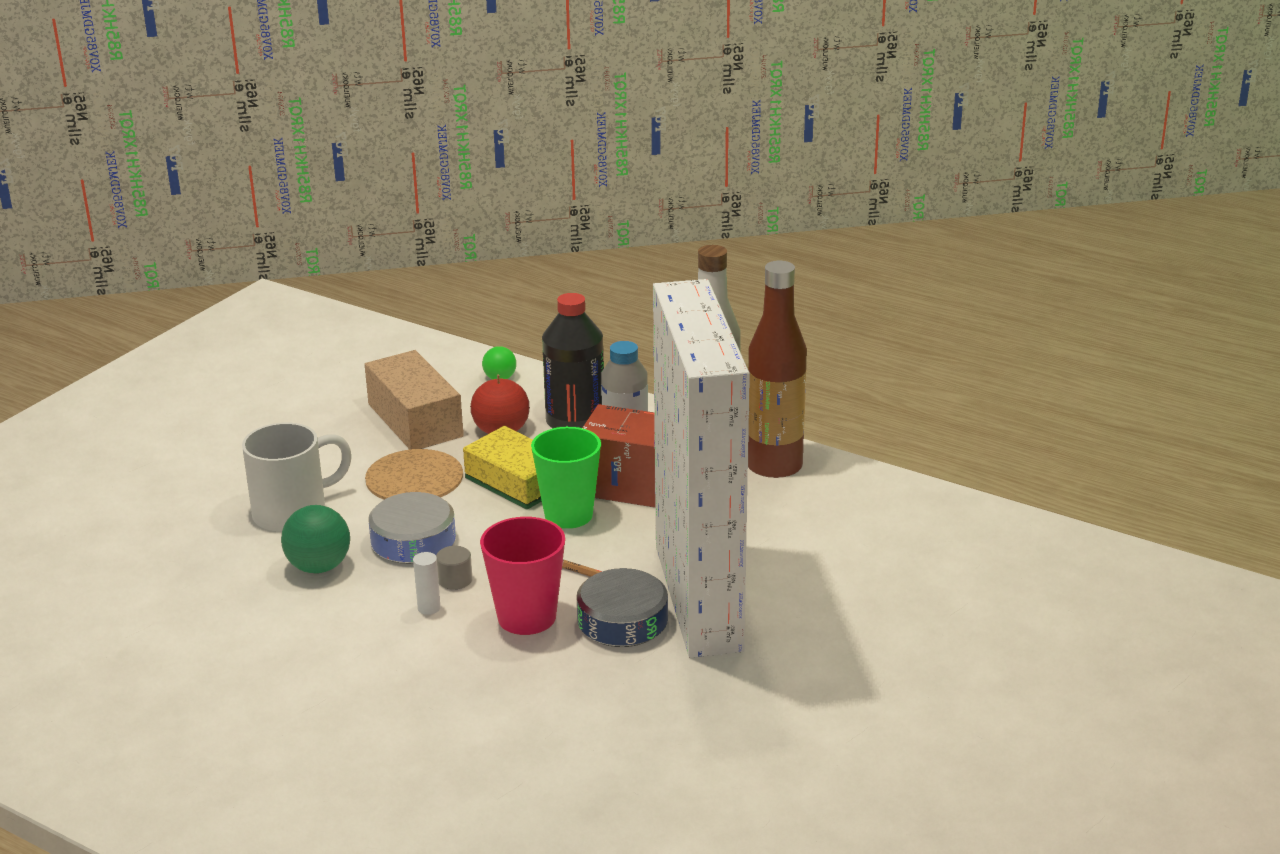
### Is the can near (622,607) or is the bottle near (572,364) the farther one from the camera?
A: the bottle
B: the can
A

### What's nearer the camera in this picture, the box near (701,465) or the cup near (567,474)?
A: the cup
B: the box
B

### which is deeper pixel (1245,299) or pixel (415,498)
A: pixel (415,498)
B: pixel (1245,299)
B

### Is pixel (289,69) or pixel (44,703) the nearer one?
A: pixel (44,703)
B: pixel (289,69)
A

### distance camera pixel (442,471)
A: 2.0 metres
B: 8.5 metres
C: 1.0 metres
D: 4.1 metres
A

### How far does the camera sit from pixel (379,481)?
A: 1.0 metres
B: 2.0 metres
B

### Estimate the camera's range to pixel (575,457).
A: 1.1 metres
B: 3.2 metres
C: 1.9 metres
D: 0.7 metres
C

